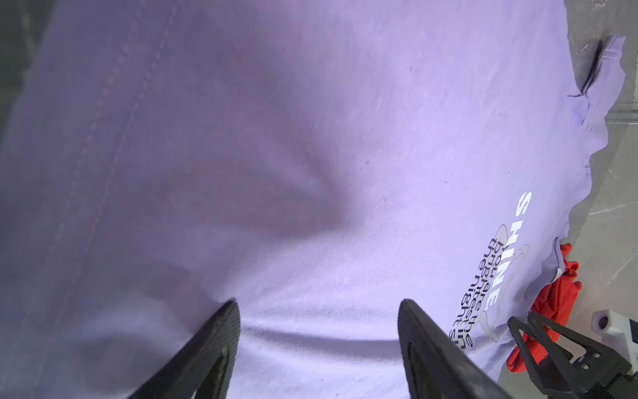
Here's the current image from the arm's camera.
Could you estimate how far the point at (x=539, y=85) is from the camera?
18.0 cm

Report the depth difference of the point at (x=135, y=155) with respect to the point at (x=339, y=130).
-3.0 cm

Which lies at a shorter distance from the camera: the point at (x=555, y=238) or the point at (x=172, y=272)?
the point at (x=172, y=272)

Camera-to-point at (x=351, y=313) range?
13.4 cm

